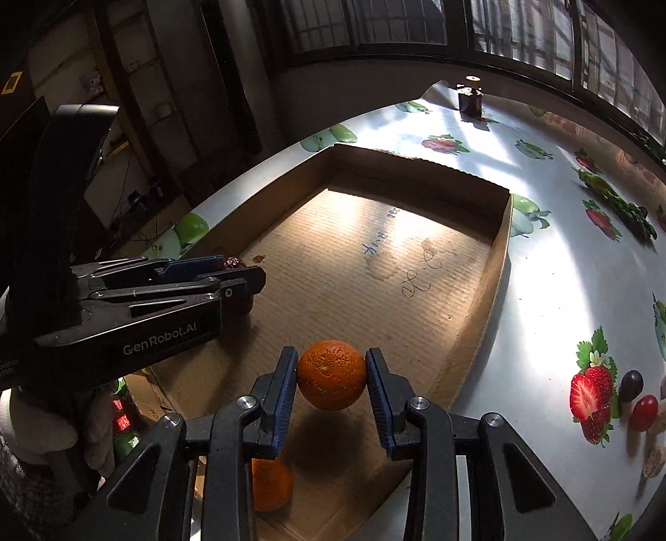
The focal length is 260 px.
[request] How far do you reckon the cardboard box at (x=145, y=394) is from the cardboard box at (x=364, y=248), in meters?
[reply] about 0.194m
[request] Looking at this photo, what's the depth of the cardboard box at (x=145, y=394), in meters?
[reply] about 0.123m
